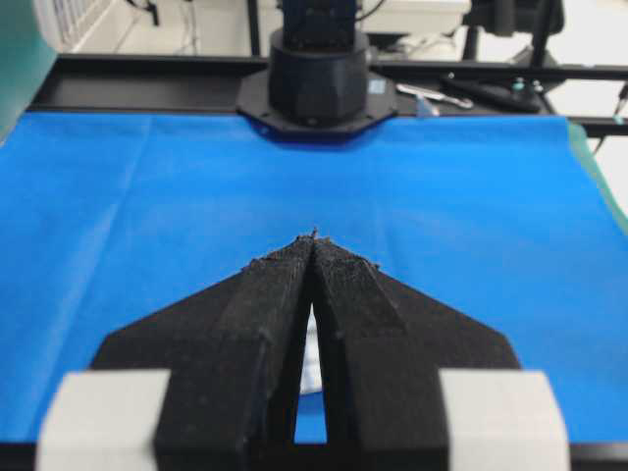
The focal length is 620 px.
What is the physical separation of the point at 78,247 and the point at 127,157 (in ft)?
0.558

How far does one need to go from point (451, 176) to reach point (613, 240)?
17.9cm

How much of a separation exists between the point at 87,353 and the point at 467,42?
2.350 m

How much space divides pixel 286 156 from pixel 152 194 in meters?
0.161

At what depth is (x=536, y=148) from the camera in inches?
29.42

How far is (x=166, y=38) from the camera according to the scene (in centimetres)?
305.5

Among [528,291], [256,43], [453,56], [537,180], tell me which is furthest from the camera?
[453,56]

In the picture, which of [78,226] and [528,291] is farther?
[78,226]

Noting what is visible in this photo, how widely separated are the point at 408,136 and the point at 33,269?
449 mm

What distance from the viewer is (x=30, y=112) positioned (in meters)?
0.815

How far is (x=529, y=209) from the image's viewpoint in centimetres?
64.6

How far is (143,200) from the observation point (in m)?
0.653

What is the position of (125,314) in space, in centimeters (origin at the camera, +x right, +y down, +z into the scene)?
(-3.6, 1.7, 12.5)

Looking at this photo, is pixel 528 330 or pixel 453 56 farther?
pixel 453 56

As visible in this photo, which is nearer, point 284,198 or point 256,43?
point 284,198

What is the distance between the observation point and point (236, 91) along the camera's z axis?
2.910 ft

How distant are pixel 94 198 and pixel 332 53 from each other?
318 millimetres

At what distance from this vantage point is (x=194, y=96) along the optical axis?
871 mm

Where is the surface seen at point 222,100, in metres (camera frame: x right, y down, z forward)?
(-0.111, -0.180, 0.862)

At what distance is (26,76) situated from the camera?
837 mm

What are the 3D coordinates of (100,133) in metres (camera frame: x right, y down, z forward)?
(-0.249, -0.120, 0.767)

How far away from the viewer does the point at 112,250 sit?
58.5cm

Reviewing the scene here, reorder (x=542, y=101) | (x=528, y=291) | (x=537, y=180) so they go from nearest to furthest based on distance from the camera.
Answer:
(x=528, y=291)
(x=537, y=180)
(x=542, y=101)
